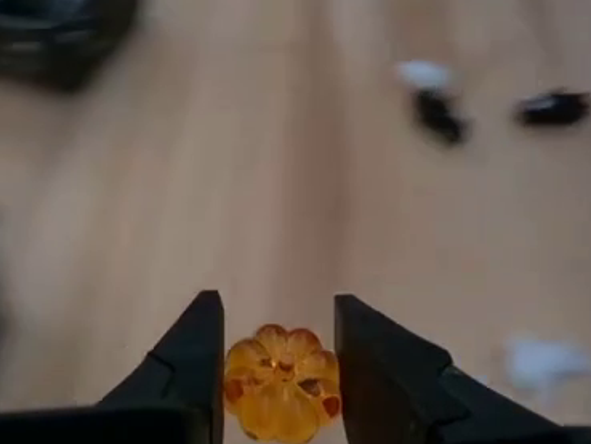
Who's farther from the camera here, the surface at (x=276, y=255) or the orange pumpkin trinket @ (x=282, y=385)? the surface at (x=276, y=255)
Has the surface at (x=543, y=217) got more than 20 inches of space between it and the camera? (yes/no) no
Which of these two is further from the camera: the surface at (x=176, y=90), the surface at (x=212, y=313)? the surface at (x=176, y=90)
Which one's further back, the surface at (x=428, y=34) or the surface at (x=58, y=37)? the surface at (x=428, y=34)
How far is the surface at (x=58, y=37) from the orange pumpkin trinket @ (x=282, y=385)? 8.7 inches
Say how far the surface at (x=428, y=34) is from the surface at (x=176, y=90). 5.9 inches
I'd like the distance from the camera to the surface at (x=590, y=254). 8.9 inches
